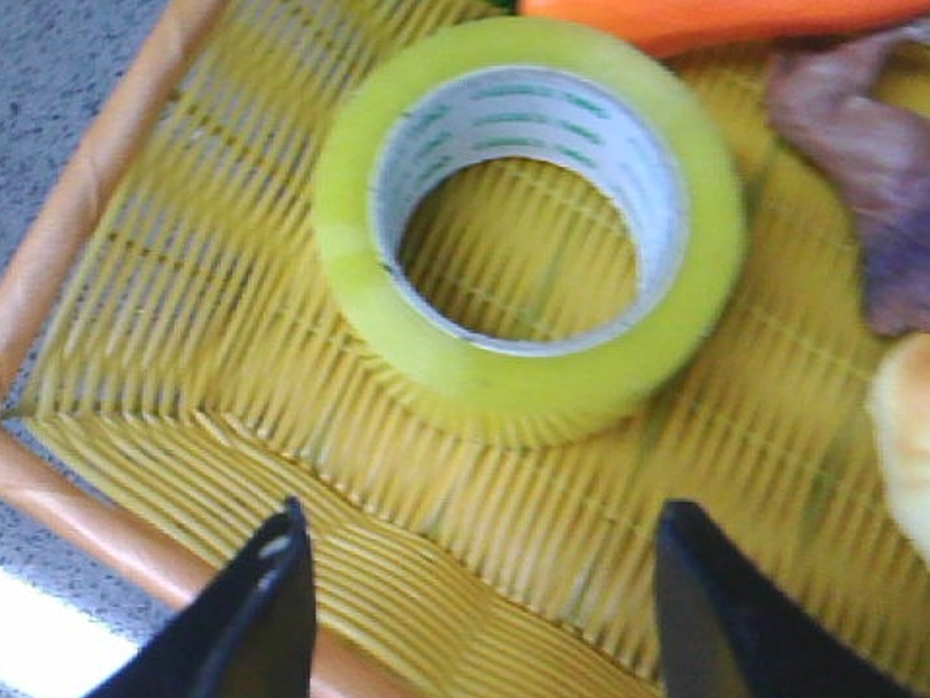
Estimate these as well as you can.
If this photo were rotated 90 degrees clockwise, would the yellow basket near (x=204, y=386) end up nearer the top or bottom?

top

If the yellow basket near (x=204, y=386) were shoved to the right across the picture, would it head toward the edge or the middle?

the middle

